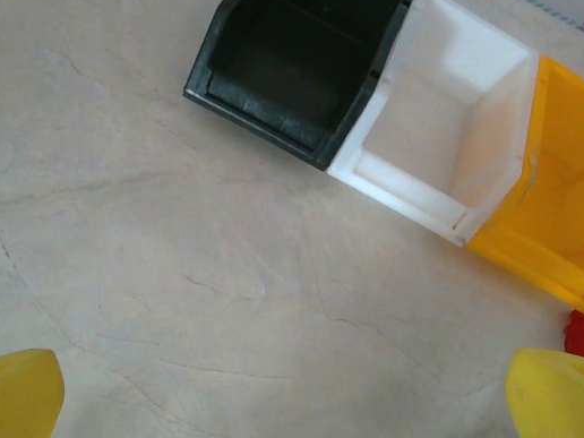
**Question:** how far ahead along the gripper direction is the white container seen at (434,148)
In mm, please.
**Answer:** Roughly 320 millimetres

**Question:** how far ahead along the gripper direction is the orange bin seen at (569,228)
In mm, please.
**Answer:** Roughly 286 millimetres

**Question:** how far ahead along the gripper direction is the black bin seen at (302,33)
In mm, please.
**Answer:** Roughly 377 millimetres

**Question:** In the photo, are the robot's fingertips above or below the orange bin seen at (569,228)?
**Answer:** Below

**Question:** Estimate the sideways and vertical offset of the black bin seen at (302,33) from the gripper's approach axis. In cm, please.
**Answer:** 2 centimetres right; 3 centimetres up

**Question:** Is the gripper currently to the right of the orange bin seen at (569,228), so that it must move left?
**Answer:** No

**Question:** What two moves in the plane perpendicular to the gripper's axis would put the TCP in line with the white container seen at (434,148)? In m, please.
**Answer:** 0.14 metres right; 0.06 metres down

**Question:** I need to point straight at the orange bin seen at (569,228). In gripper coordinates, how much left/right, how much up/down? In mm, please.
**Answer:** 267 millimetres right; 125 millimetres down

